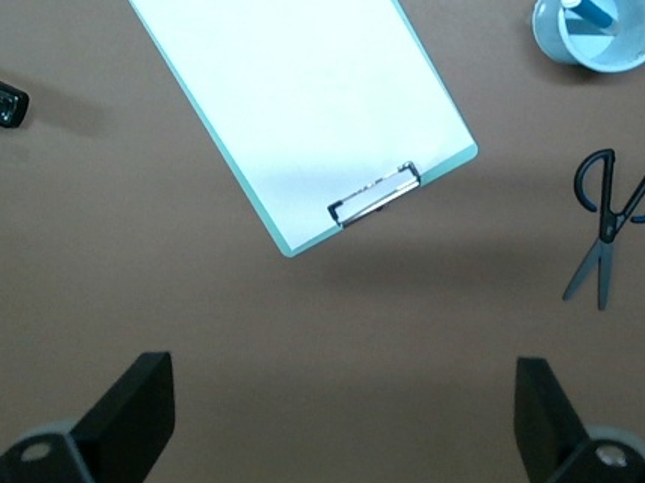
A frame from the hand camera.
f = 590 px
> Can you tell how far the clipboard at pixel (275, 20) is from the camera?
It's roughly 554 mm from the lens.
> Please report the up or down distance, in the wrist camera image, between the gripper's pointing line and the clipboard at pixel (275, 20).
146 mm up relative to the gripper axis.
